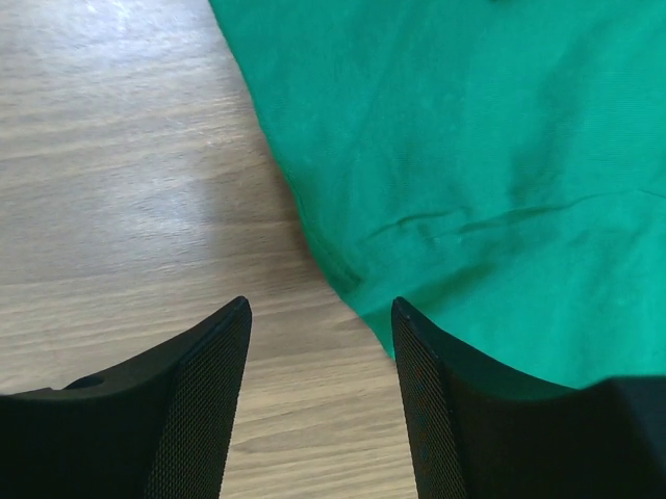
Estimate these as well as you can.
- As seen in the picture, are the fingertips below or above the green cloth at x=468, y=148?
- below
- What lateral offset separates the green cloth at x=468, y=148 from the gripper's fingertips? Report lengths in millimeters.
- 56 mm right
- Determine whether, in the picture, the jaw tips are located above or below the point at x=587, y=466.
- above
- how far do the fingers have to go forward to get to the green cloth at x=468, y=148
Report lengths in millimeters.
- approximately 46 mm
